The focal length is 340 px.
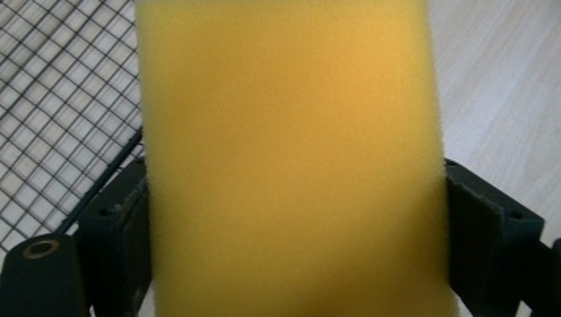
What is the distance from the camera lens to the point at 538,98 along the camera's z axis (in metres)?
0.224

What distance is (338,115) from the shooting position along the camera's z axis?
7.5 cm

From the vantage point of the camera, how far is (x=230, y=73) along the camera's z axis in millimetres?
73

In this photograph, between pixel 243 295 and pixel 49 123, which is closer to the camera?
pixel 243 295

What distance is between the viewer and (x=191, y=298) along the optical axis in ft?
0.249

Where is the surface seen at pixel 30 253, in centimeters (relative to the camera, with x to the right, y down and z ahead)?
(-4.6, 1.8, 6.1)

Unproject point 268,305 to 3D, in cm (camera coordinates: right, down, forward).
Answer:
(-0.3, 3.2, 7.6)

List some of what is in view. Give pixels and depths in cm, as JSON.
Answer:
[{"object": "unlabelled yellow sponge", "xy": [292, 167], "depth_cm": 7.5}]

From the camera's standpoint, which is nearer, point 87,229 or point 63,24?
point 87,229

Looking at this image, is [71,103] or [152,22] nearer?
[152,22]

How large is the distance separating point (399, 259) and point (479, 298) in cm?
1.7

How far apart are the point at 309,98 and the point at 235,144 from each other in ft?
0.062

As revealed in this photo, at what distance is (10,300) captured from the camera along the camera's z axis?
0.050 metres

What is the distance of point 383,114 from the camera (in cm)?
7.7

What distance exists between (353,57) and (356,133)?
1.7 cm

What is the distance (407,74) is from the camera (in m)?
0.078

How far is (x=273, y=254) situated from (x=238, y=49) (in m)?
0.045

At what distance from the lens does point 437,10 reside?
0.747 feet
